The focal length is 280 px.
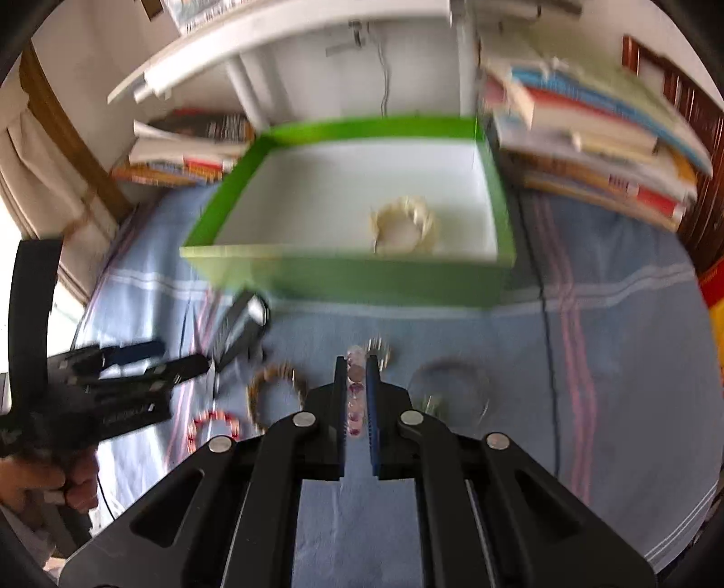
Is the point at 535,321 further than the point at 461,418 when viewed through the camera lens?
Yes

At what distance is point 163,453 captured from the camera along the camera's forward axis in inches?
7.54

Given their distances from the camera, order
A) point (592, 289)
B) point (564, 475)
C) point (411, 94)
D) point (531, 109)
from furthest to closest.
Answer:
point (411, 94)
point (592, 289)
point (531, 109)
point (564, 475)

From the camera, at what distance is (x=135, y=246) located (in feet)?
1.238

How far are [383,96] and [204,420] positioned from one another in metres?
0.527

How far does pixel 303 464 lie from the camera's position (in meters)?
0.064

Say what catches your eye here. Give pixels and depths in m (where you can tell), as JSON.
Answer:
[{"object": "pink bead bracelet", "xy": [355, 388]}, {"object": "green box", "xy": [343, 277], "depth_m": 0.204}, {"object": "clear round dish", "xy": [450, 388]}, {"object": "cream bracelet", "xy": [404, 221]}]

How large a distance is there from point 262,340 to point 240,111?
0.457 metres

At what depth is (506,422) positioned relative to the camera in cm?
16.6

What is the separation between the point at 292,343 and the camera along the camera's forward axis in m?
0.232

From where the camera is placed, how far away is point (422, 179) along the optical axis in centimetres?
30.4

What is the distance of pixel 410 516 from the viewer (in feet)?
0.480

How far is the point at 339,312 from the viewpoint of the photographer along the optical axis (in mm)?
239

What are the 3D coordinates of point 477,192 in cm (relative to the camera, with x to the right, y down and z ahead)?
(13.3, -11.4, 27.7)

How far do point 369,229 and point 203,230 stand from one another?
0.554 ft

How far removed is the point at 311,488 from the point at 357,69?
1.803ft

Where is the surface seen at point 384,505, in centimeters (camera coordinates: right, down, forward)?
(1.8, 14.9, 15.4)

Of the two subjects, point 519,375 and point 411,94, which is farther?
point 411,94
